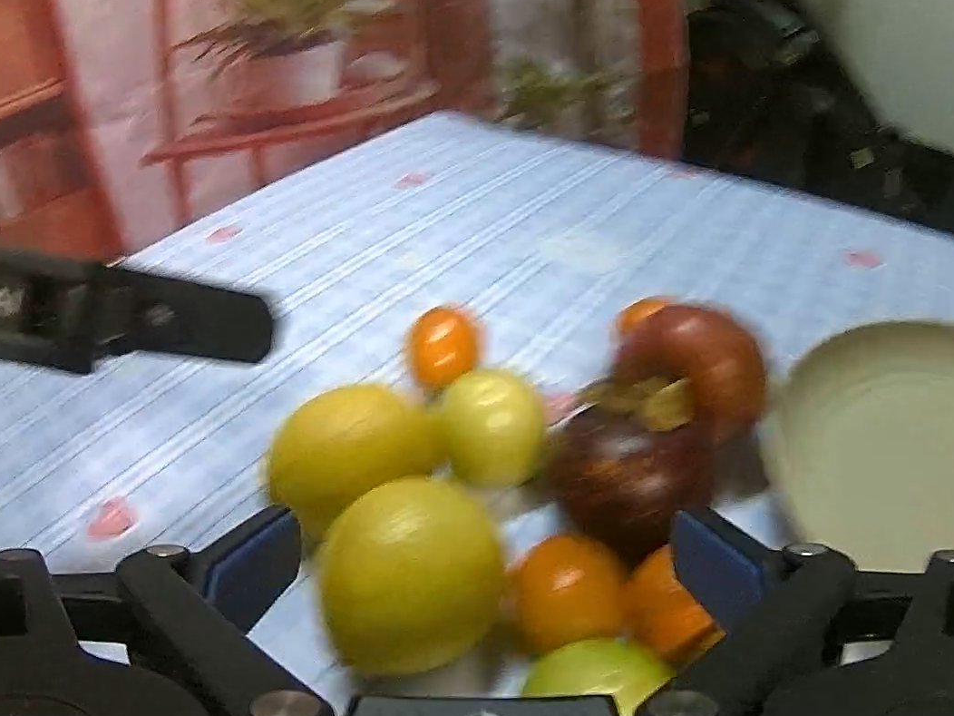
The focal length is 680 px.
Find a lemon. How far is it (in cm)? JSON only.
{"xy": [409, 564], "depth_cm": 18.1}
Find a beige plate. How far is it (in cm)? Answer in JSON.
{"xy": [908, 437], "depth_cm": 25.6}
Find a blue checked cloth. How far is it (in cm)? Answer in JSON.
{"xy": [545, 237], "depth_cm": 45.1}
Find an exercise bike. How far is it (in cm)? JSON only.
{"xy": [777, 105], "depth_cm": 112.2}
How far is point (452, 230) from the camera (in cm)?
47.3
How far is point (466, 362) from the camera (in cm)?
30.5
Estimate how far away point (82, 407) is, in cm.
33.8
